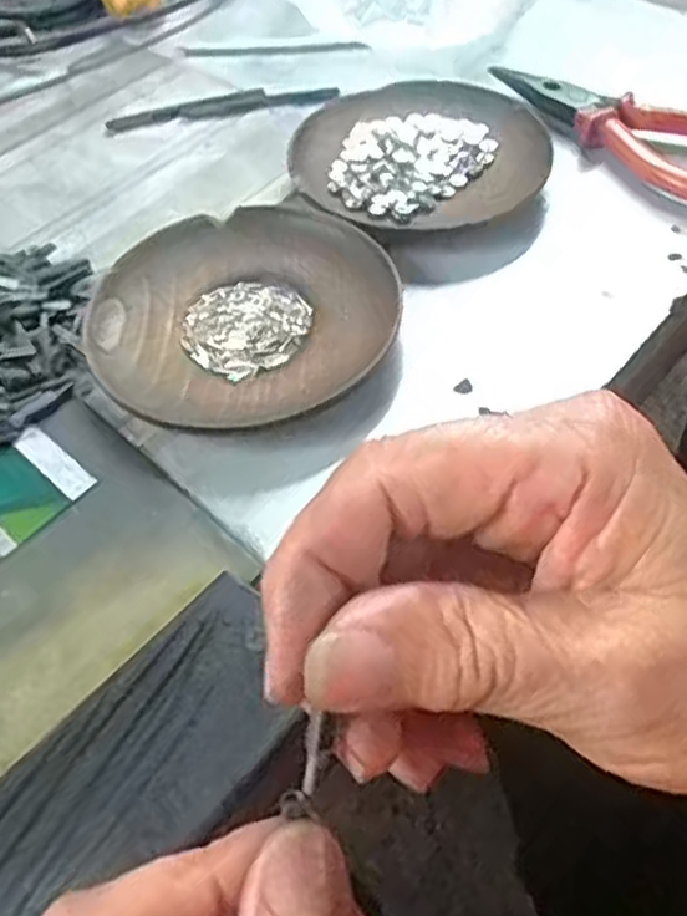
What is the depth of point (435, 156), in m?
0.40
